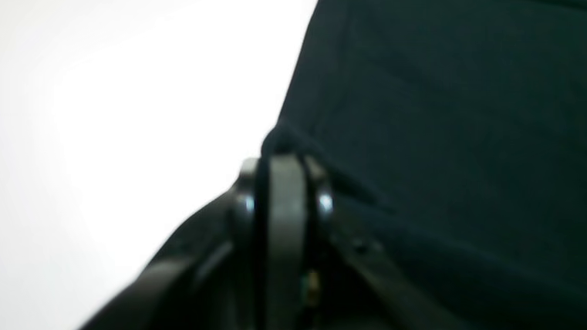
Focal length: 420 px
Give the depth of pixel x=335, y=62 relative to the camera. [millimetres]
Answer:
268 millimeters
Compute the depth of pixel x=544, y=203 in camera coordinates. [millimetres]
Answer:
260 millimeters
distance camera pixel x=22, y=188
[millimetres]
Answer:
178 millimeters
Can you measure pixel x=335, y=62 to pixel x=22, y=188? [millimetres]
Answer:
185 millimeters
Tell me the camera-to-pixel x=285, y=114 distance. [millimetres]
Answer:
237 millimeters
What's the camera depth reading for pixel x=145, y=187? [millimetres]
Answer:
193 millimeters
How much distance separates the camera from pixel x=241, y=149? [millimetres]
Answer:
216 millimeters
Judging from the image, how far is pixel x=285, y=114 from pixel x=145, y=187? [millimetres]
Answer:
87 millimeters
